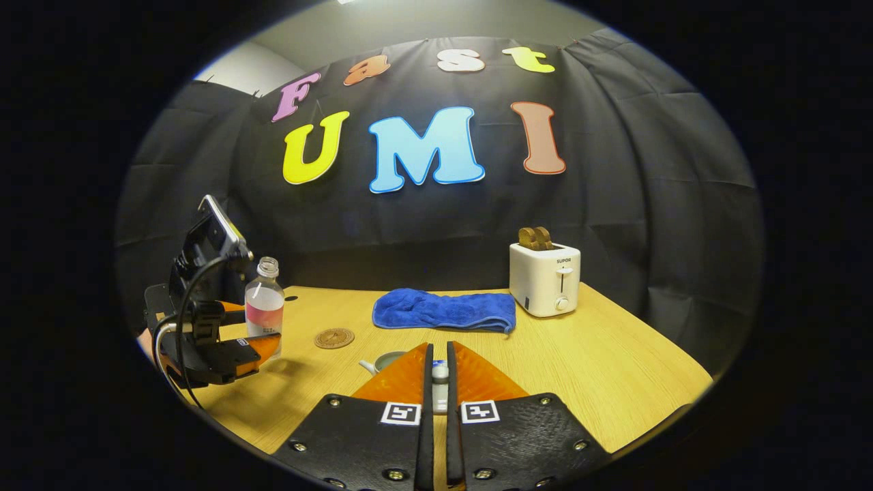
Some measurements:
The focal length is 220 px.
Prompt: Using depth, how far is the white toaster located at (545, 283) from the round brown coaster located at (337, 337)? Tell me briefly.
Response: Best guess: 45 cm.

